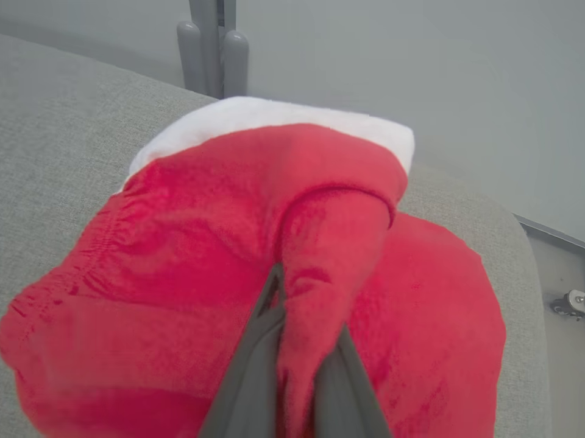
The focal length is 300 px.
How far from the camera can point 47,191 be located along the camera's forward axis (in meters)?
0.191

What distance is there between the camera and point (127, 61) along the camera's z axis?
541 millimetres

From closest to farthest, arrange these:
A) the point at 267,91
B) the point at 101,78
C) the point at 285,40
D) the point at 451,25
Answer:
the point at 101,78 < the point at 451,25 < the point at 285,40 < the point at 267,91

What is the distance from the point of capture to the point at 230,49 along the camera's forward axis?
47.1 centimetres

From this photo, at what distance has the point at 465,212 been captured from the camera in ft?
0.897

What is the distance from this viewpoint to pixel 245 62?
49.4cm

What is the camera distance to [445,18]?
36.7 cm

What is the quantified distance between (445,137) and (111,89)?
18.40 inches

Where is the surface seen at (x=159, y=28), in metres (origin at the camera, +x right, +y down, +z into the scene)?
(-0.201, -0.288, 0.469)

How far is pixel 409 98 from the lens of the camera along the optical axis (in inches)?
18.26

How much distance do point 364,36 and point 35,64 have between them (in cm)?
36.7

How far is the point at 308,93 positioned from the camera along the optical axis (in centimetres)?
51.4

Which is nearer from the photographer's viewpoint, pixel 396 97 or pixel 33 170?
pixel 33 170

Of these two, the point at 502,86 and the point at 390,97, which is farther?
the point at 390,97

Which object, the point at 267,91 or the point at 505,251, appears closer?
the point at 505,251

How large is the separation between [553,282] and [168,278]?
0.836 m

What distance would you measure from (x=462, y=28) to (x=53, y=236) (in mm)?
461

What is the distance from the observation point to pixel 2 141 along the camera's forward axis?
0.203 metres

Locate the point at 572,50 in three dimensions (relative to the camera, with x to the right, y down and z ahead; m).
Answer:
(0.320, -0.194, 0.344)

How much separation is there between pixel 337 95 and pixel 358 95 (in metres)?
0.033

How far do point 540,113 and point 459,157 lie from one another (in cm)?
12.7

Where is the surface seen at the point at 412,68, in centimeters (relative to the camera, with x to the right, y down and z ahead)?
(16.5, -20.6, 42.7)

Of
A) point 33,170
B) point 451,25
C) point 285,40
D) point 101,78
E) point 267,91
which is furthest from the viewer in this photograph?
point 267,91
